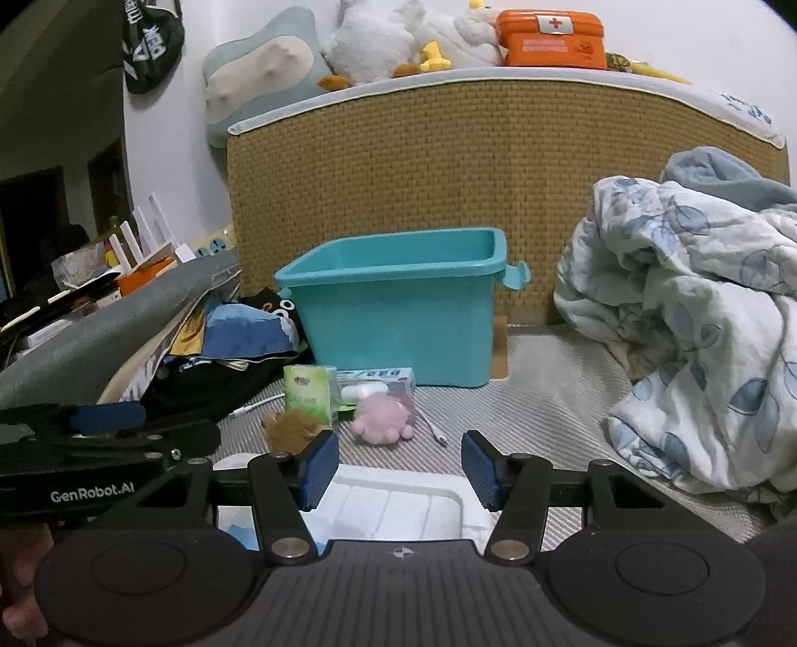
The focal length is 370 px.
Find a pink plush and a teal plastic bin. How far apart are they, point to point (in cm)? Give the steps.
Pink plush: pixel (380, 416), depth ≈ 34.2 cm
Teal plastic bin: pixel (411, 297), depth ≈ 38.1 cm
Gap across the image ≈ 12.0 cm
Depth gap = 38.1 - 34.2 = 3.9 cm
Distance = sqrt(gap across the image^2 + depth gap^2) = sqrt(12.0^2 + 3.9^2) = 12.6 cm
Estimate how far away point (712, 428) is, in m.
0.22
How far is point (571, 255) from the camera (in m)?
0.45
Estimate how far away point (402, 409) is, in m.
0.35
